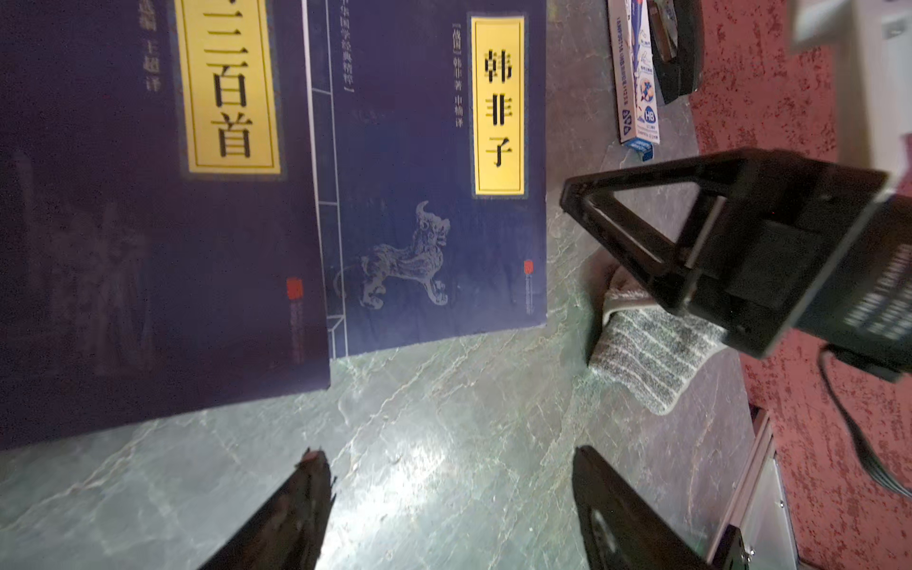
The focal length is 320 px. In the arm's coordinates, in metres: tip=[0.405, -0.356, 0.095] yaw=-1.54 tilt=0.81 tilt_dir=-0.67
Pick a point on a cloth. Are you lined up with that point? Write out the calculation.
Cloth: pixel (653, 347)
Where the gripper would land if it went straight down: (364, 407)
Offset right in the picture: about 0.222 m
Offset up in the picture: about 0.020 m
Picture right, in the arm's axes = (cos(yaw), sin(yaw)) = (cos(-1.54), sin(-1.54)) = (0.031, -1.000)
Picture up, in the arm's axes = (-sin(yaw), cos(yaw)) = (1.000, 0.031)
Move = offset right * picture right + offset up * picture up = 0.222 * (0.031, -1.000) + 0.020 * (1.000, 0.031) = (0.027, -0.221) m
Goal = tip + move = (0.405, -0.356) + (0.027, -0.221) = (0.432, -0.577) m
Length of the move = sqrt(0.027^2 + (-0.221)^2) = 0.223 m
Lined up (within 0.02 m)? 0.223 >= 0.02, so no
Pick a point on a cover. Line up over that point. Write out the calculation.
Cover: pixel (163, 307)
Where the gripper would land if it went straight down: (364, 407)
Offset right in the picture: about -0.077 m
Offset up in the picture: about 0.045 m
Picture right, in the arm's axes = (cos(yaw), sin(yaw)) = (cos(-1.54), sin(-1.54)) = (0.031, -1.000)
Picture up, in the arm's axes = (-sin(yaw), cos(yaw)) = (1.000, 0.031)
Move = offset right * picture right + offset up * picture up = -0.077 * (0.031, -1.000) + 0.045 * (1.000, 0.031) = (0.043, 0.078) m
Goal = tip + move = (0.405, -0.356) + (0.043, 0.078) = (0.448, -0.278) m
Length of the move = sqrt(0.043^2 + 0.078^2) = 0.089 m
Already lined up (within 0.02 m)? 0.089 >= 0.02, so no
